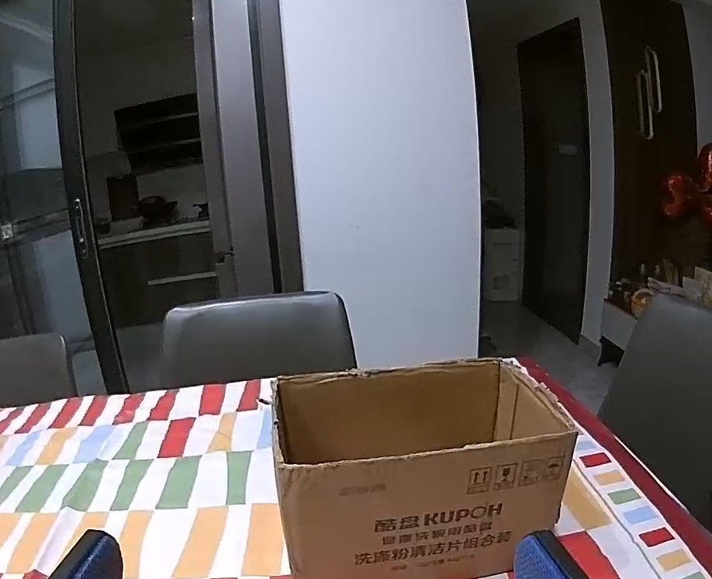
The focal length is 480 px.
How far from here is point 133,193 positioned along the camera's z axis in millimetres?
3527

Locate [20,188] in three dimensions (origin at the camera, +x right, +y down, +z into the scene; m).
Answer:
(-1.206, -0.451, 1.429)

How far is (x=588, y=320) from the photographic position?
270.9cm

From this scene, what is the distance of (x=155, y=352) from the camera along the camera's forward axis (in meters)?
2.946

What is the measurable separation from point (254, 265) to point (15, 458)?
117.6 cm

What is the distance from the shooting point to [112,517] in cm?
43.9

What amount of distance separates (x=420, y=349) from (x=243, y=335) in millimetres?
871

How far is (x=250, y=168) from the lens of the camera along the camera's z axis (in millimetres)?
1569

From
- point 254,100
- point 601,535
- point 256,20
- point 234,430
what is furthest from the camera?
point 254,100

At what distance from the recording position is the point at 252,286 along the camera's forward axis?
67.02 inches

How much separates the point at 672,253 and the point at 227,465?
9.137 feet

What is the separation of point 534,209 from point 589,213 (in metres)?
0.815

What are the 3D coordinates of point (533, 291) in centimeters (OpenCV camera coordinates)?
(136.4, -3.1, 352.2)

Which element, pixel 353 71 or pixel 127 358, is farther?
pixel 127 358

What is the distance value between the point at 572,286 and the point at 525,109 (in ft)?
4.711

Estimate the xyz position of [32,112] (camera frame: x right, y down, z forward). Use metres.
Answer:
(-1.124, -0.720, 1.367)

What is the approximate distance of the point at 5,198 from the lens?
4.680 feet

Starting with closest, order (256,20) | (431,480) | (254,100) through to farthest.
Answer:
(431,480) → (256,20) → (254,100)

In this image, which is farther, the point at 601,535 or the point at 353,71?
the point at 353,71

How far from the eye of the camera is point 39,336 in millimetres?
799

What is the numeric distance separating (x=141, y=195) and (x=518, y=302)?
10.282 ft

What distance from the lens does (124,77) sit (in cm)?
305.7
